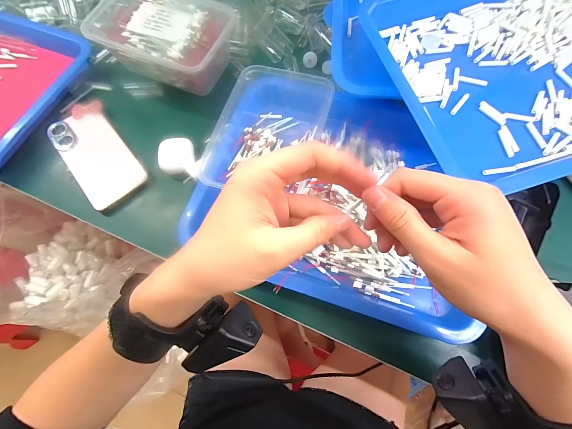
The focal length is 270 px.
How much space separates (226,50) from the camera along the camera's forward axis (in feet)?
1.256

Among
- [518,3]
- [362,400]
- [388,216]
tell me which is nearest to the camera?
[388,216]

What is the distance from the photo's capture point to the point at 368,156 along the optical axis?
33.7 cm

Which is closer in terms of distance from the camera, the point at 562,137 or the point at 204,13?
the point at 562,137

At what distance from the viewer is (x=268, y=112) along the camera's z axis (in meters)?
0.381

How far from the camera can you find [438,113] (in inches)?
11.16

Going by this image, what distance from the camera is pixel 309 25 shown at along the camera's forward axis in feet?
1.412

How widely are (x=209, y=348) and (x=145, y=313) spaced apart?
58mm

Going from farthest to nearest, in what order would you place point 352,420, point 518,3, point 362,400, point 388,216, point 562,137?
point 362,400
point 352,420
point 518,3
point 562,137
point 388,216

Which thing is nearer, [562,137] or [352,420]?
[562,137]

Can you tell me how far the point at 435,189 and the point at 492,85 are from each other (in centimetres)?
24.1

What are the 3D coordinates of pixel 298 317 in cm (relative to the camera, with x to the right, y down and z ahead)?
(1.5, 11.4, 29.0)

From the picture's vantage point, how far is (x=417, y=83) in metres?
0.296

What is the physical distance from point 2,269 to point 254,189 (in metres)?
0.907

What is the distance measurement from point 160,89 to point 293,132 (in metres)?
0.214

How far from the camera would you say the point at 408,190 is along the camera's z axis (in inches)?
6.31

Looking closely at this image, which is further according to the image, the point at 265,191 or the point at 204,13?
the point at 204,13

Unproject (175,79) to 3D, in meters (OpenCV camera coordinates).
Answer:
(-0.150, -0.184, 0.373)

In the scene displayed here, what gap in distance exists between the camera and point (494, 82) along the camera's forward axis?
0.962 ft

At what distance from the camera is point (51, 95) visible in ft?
1.279

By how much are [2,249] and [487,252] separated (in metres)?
0.962

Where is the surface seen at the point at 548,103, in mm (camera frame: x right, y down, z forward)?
(283, -119, 283)

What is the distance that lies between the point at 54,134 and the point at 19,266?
23.82 inches
